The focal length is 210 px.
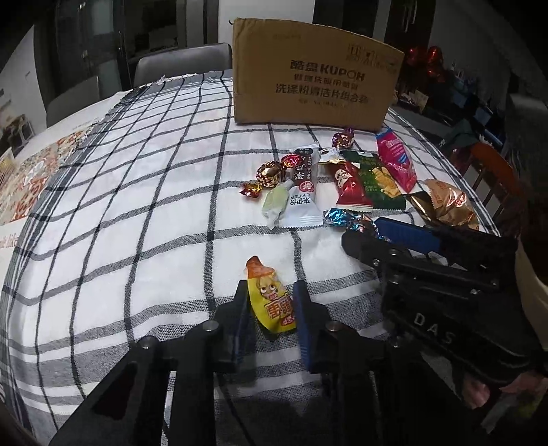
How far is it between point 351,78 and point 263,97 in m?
0.122

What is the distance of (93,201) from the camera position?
0.168m

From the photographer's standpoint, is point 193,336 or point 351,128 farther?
point 351,128

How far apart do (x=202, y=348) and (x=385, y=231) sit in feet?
0.487

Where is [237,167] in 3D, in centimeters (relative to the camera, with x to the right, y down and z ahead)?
(-3.3, -6.5, 20.2)

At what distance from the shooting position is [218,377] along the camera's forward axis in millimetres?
95

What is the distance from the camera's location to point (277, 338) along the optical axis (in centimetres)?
11.3

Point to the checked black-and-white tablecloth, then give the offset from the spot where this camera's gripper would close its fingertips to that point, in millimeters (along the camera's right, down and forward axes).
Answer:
(137, 206), offset (-124, -60, 36)

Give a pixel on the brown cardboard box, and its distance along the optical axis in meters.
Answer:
[315,72], 0.203 meters

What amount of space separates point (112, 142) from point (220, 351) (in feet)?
1.145

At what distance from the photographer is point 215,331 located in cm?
7.3

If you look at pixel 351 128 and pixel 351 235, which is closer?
pixel 351 235

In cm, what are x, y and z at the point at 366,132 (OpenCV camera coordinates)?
(15.3, -16.1, 28.5)

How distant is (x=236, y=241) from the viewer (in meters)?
0.151

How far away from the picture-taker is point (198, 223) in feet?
0.521

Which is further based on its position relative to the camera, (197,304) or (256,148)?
(256,148)

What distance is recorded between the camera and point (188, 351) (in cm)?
6.0

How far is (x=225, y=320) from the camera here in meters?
0.083

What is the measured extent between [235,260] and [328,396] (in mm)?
108
